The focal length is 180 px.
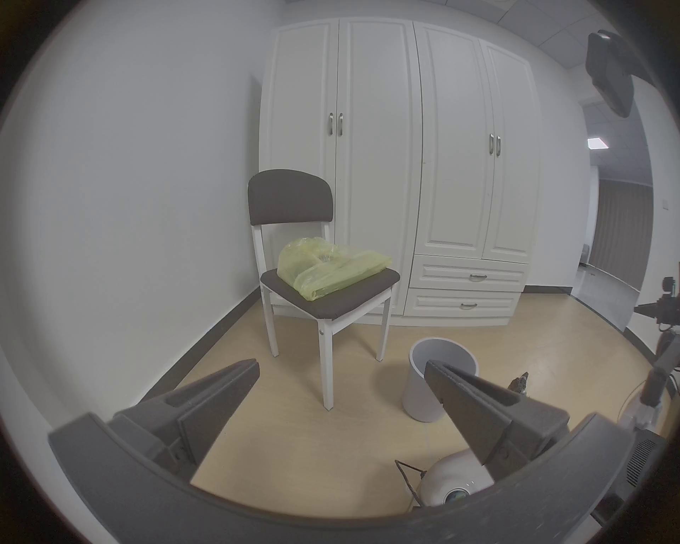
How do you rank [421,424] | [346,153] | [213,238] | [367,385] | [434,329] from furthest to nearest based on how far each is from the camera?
1. [434,329]
2. [213,238]
3. [346,153]
4. [367,385]
5. [421,424]

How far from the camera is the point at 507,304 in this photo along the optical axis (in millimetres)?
901

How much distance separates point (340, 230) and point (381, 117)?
0.577 meters

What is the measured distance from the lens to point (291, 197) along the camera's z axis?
65.6 centimetres

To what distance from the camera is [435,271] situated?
0.893 meters

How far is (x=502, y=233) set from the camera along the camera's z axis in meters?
0.773

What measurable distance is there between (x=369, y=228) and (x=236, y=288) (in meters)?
0.869

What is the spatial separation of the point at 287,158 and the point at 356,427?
1.150 metres

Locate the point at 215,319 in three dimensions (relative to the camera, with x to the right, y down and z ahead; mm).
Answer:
(-678, 256, 866)

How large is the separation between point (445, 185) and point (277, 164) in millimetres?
815

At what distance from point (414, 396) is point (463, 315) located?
0.707m

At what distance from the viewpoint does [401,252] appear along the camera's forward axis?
2.906 feet

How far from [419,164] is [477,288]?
29.11 inches

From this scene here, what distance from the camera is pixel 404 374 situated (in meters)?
0.717

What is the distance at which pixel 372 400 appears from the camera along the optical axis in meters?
0.602

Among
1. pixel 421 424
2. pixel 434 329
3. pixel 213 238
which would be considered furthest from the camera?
pixel 434 329

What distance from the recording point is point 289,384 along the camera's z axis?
0.664 metres

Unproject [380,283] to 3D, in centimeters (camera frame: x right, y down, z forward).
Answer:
(12.6, 3.4, 55.6)

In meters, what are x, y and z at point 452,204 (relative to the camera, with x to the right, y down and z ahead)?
(0.546, -0.328, 0.771)

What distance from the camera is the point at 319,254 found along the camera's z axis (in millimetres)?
647

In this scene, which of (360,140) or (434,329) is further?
(434,329)

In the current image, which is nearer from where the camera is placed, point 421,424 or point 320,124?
point 421,424

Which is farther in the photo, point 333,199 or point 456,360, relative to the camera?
point 333,199
